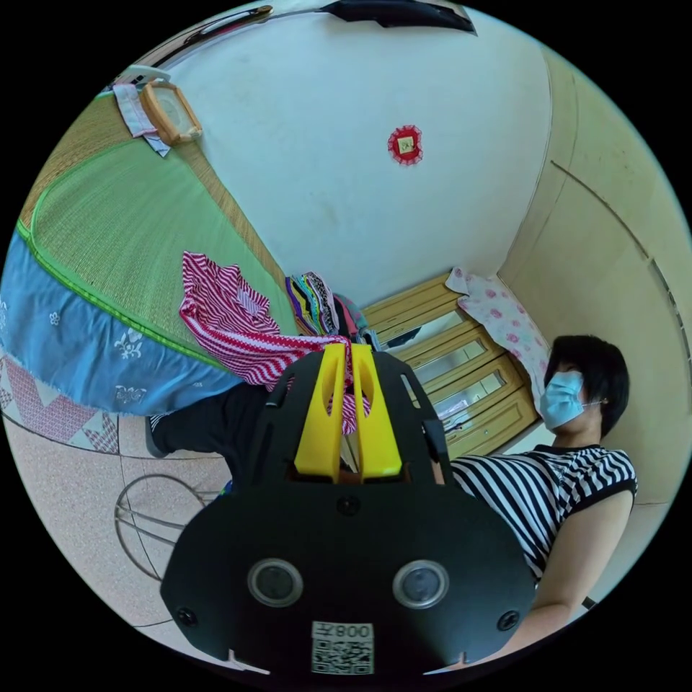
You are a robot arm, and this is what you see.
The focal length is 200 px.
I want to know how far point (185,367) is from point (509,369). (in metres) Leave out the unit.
2.59

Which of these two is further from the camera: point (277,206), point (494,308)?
point (494,308)

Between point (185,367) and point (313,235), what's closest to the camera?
point (185,367)

